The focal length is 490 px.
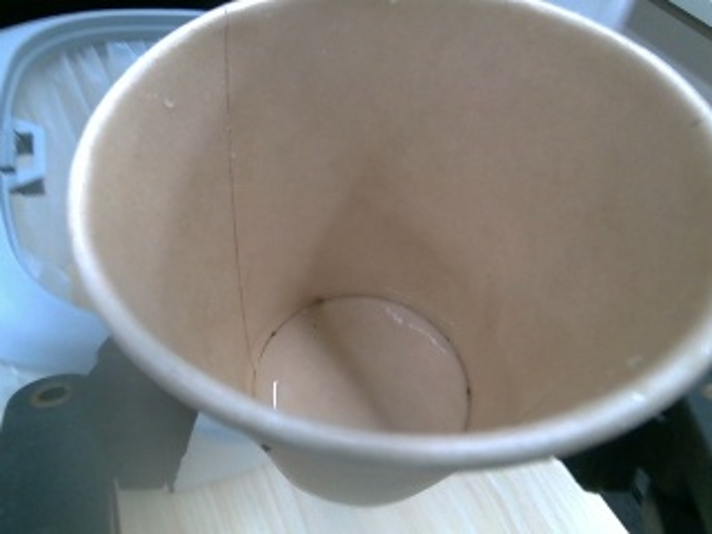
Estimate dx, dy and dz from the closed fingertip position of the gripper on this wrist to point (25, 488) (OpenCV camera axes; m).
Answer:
(-0.033, 0.017, -0.065)

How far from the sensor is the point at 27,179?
6.34 inches

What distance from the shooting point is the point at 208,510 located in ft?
1.078

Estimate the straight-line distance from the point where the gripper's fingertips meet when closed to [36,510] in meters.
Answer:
0.076

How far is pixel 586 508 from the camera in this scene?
41.0 cm

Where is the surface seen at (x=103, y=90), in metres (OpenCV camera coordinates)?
(-0.131, -0.092, 0.239)

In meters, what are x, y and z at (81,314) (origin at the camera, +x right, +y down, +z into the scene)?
(-0.078, 0.014, 0.131)

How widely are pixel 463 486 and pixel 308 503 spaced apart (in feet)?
0.417

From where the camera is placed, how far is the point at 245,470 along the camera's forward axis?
0.347 meters

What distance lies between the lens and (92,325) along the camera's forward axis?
131 mm

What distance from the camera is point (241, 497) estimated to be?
34.0 cm

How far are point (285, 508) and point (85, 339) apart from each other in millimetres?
265

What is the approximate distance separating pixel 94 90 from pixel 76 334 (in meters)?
0.162

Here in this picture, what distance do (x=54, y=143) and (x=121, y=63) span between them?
0.174 ft

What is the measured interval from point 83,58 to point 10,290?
0.146 meters

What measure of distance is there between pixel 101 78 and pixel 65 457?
0.238 meters

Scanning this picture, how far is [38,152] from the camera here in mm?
168

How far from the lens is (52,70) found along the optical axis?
0.701 ft

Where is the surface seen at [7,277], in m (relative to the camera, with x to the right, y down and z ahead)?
(-0.102, 0.003, 0.132)

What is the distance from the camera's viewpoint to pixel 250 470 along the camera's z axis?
0.352 metres
